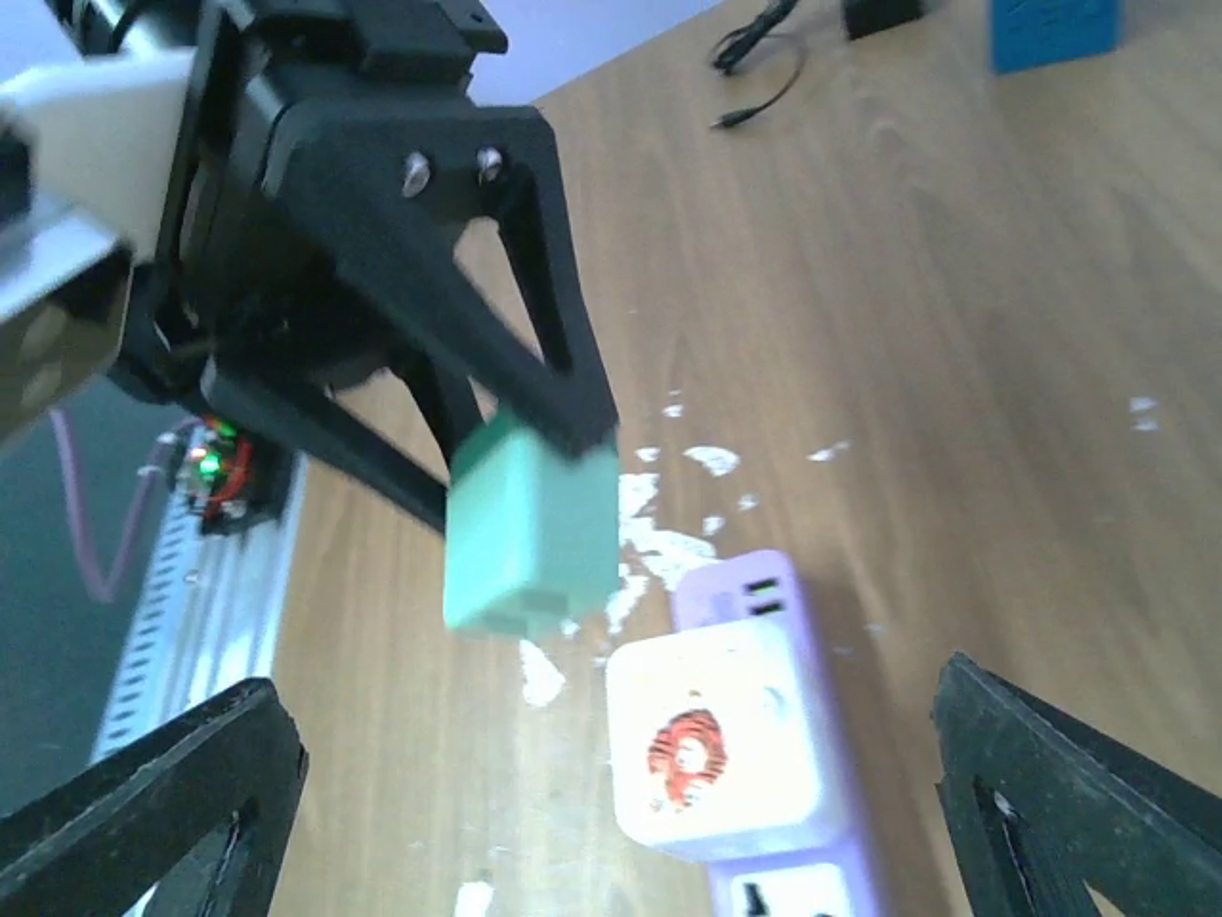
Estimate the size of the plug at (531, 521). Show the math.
Actual span ≈ 4.5 cm
Opposite edges: (528, 637), (535, 432)
Span in pixels = √((535 − 528)² + (637 − 432)²) = 205 px
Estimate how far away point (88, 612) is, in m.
0.520
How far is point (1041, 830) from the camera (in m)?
0.072
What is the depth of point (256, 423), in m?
0.181
